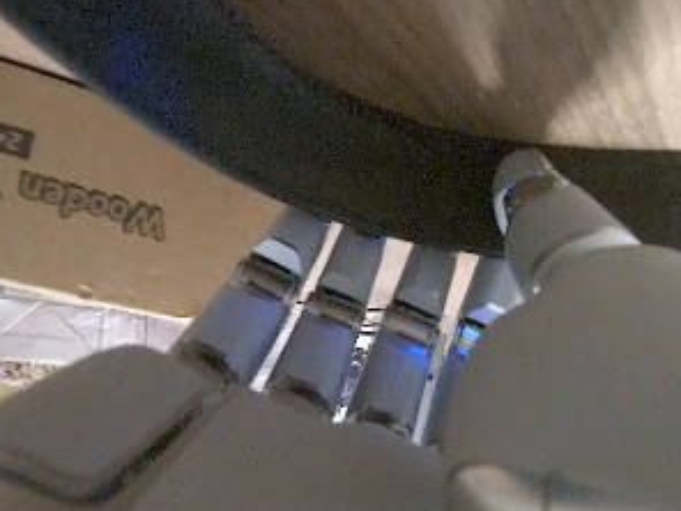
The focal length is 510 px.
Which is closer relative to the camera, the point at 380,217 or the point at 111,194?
the point at 380,217

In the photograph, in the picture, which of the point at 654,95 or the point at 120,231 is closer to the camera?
the point at 654,95

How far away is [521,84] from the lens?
0.12 m

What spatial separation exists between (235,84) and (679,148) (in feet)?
0.37

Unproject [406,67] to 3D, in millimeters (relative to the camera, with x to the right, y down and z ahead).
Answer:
(17, -42, 129)

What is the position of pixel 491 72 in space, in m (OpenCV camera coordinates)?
(0.036, -0.040, 0.122)

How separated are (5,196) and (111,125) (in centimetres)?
3.9

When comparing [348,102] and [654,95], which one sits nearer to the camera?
[654,95]

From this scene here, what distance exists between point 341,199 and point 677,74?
0.08 m

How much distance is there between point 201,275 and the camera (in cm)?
19.1

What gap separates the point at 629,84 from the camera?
112mm

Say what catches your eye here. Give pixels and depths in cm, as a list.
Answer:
- belt (339, 130): 14.0 cm

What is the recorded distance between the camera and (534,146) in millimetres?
144

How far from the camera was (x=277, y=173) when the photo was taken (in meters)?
0.13

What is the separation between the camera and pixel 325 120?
0.14 m

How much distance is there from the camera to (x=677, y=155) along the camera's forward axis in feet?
0.42

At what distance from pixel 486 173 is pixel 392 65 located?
38mm

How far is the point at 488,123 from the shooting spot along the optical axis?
14.3 cm
